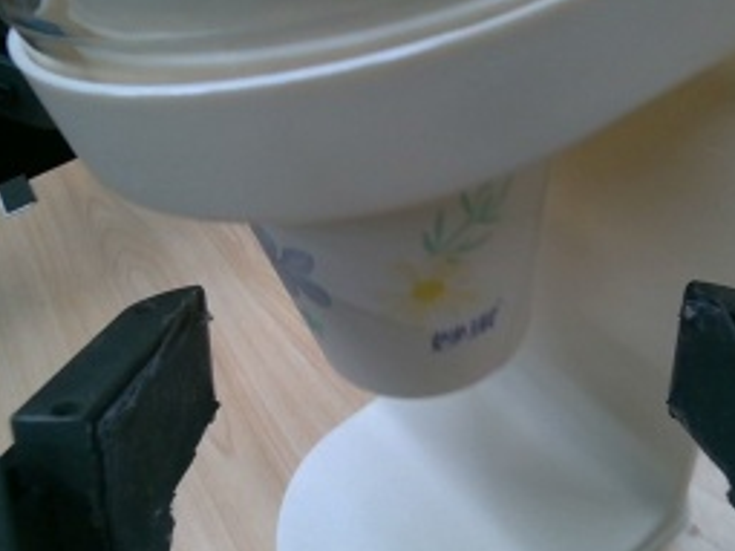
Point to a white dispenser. x=675, y=258
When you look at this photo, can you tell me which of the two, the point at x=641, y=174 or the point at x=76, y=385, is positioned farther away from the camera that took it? The point at x=641, y=174
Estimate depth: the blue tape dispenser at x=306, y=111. I can't find the blue tape dispenser in this picture.
